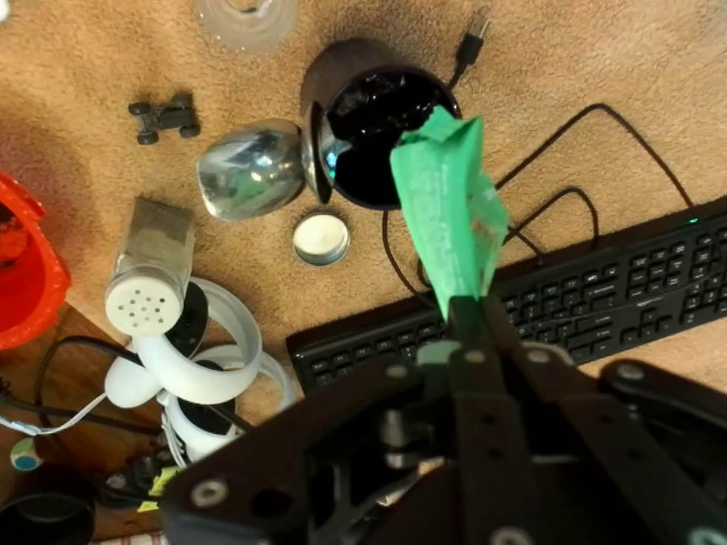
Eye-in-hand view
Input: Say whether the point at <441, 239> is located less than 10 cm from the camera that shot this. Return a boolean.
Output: false
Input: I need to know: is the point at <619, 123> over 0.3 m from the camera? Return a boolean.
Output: true
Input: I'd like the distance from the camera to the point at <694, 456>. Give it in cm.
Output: The point at <694, 456> appears at a camera distance of 10.6 cm.
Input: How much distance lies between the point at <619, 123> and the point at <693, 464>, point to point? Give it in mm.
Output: The Euclidean distance from the point at <619, 123> to the point at <693, 464> measures 385 mm.
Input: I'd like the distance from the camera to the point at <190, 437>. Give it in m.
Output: Relative to the camera, the point at <190, 437> sits at a depth of 0.400 m.
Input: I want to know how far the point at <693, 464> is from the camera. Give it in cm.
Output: From the lens, the point at <693, 464> is about 10.6 cm away.
